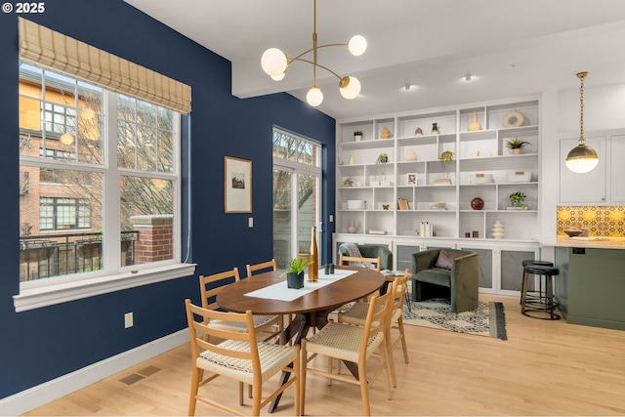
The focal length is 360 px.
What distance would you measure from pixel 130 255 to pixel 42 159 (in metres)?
1.00

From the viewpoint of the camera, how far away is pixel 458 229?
577cm

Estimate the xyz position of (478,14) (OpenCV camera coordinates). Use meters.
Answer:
(1.29, -1.51, 2.81)

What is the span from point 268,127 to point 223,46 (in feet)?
4.18

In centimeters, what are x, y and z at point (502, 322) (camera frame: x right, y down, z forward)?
(214, 129, 409)

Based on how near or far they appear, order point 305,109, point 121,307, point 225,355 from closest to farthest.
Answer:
1. point 225,355
2. point 121,307
3. point 305,109

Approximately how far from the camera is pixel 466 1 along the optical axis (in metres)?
2.76

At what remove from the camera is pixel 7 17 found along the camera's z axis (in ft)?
7.22

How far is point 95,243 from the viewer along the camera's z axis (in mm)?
2818

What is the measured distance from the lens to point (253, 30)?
3271mm

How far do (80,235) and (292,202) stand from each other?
10.3 ft

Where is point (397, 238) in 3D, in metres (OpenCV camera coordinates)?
(1.43, 0.51, 6.07)

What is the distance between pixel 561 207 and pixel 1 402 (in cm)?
626

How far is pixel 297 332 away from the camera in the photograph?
8.34ft

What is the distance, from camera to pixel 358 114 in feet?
21.0

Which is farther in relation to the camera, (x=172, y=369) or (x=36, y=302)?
(x=172, y=369)

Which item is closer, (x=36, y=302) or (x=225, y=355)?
(x=225, y=355)

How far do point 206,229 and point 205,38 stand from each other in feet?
6.08

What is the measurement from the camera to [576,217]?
5.09m

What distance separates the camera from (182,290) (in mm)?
3406

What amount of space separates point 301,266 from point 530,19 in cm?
247

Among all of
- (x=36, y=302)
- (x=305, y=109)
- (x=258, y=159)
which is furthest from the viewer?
(x=305, y=109)

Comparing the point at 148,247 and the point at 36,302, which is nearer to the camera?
the point at 36,302
